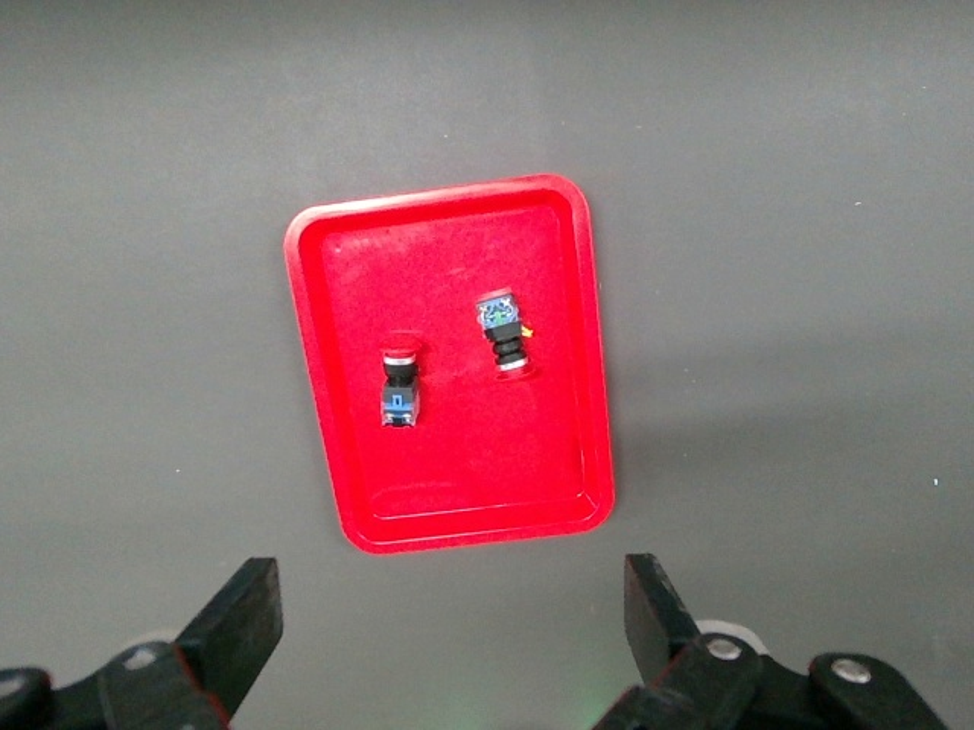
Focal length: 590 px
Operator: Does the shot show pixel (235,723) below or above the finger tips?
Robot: below
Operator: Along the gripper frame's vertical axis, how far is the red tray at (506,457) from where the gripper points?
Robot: 5.8 centimetres down
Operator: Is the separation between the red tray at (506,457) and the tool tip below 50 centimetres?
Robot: yes
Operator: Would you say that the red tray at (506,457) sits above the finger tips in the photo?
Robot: yes
